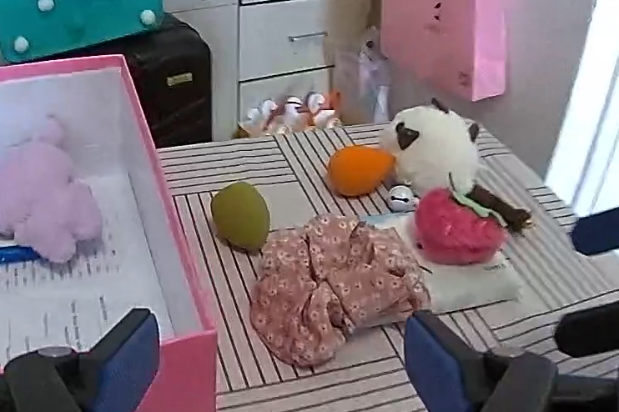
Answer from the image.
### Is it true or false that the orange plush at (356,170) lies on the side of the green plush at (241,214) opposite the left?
true

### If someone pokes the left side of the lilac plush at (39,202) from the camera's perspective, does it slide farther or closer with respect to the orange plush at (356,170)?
closer

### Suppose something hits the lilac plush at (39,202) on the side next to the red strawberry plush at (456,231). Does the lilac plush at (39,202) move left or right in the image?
left

